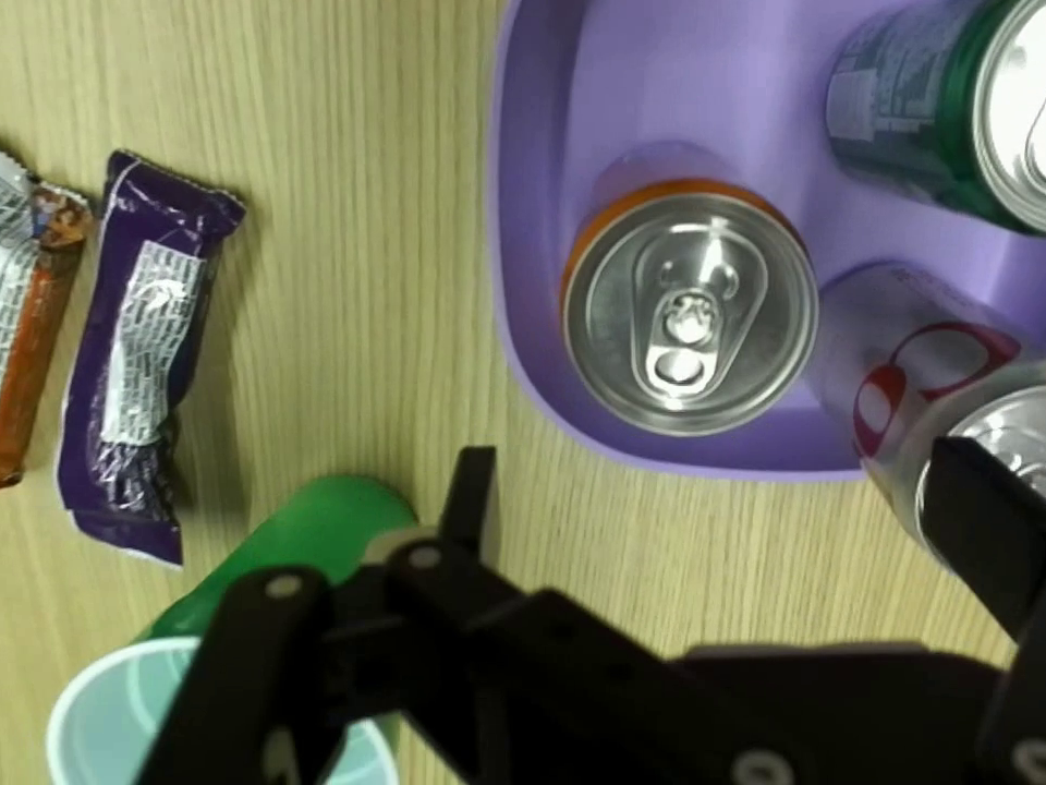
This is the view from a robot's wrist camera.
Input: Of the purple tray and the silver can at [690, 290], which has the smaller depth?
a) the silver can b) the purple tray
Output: a)
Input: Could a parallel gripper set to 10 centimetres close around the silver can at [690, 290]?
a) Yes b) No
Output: a)
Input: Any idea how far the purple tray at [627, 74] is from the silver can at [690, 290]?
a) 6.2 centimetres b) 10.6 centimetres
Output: b)
